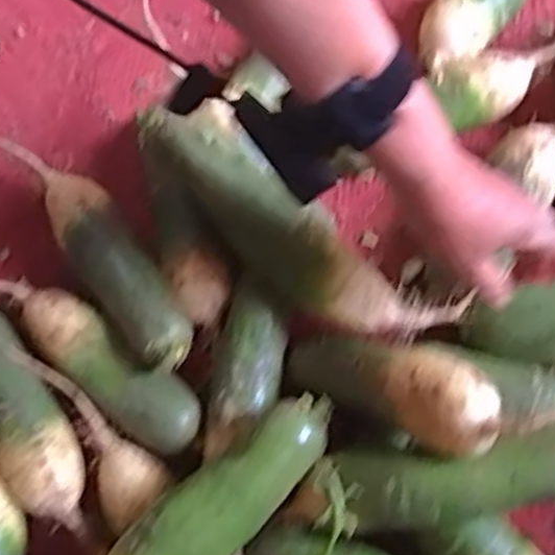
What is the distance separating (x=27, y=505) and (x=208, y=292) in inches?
7.64

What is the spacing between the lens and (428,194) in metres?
0.431

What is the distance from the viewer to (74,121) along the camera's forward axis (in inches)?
26.80

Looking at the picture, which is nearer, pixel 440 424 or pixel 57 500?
pixel 440 424

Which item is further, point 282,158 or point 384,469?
point 384,469

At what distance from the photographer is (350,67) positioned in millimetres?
386

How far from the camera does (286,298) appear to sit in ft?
1.836

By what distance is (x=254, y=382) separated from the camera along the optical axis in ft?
1.834

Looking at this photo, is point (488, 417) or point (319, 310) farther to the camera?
point (319, 310)

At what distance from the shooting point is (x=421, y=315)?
0.569 meters

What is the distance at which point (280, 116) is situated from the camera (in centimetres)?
43.8

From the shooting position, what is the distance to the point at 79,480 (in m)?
0.572

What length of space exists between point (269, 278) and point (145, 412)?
0.426 ft

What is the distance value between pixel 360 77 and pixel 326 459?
0.817 feet

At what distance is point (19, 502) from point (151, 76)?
14.11 inches

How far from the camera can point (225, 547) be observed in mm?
492

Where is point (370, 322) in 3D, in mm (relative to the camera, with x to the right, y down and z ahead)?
(64, 31, 546)

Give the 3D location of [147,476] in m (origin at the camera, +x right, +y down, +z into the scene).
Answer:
(-0.089, 0.136, 0.550)

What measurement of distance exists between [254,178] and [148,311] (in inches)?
4.77

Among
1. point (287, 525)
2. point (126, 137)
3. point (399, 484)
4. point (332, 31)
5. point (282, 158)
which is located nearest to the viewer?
point (332, 31)

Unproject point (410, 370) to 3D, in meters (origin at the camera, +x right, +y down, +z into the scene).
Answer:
(0.082, 0.057, 0.492)

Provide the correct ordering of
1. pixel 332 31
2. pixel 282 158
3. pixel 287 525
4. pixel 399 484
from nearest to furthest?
pixel 332 31
pixel 282 158
pixel 399 484
pixel 287 525

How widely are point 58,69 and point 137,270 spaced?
0.230 m
